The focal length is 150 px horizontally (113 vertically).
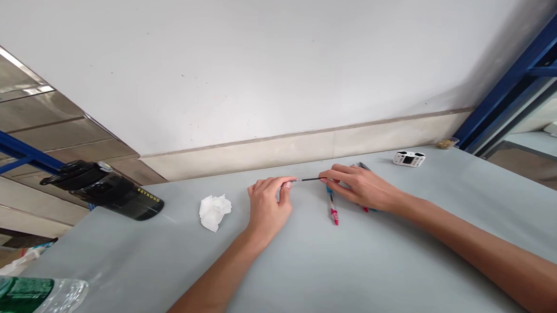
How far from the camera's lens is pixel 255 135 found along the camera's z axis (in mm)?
424

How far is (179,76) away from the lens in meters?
0.301

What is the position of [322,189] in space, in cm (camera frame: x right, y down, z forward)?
(10.5, 10.3, 37.4)

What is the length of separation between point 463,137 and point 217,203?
0.688 metres

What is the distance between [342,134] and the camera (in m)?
0.425

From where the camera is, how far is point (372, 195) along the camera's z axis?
27.7 centimetres

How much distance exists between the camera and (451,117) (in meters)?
0.406

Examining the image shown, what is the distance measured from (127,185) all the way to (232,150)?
0.862ft

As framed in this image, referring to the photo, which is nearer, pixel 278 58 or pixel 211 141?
pixel 278 58

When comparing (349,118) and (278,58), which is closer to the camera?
(278,58)

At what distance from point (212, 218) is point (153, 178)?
2.434 feet

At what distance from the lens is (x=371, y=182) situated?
280mm

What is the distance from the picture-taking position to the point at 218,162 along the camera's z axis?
496 mm

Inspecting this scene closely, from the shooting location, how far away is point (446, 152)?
438mm

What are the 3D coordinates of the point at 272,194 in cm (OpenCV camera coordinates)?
(-1.2, 9.4, 28.6)

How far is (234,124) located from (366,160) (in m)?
0.388

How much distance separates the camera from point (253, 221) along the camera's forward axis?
279 millimetres

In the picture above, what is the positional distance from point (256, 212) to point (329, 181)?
0.550 feet

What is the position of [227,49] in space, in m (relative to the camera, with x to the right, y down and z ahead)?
(-0.099, -0.279, 0.282)

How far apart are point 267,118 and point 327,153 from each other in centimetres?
23.4
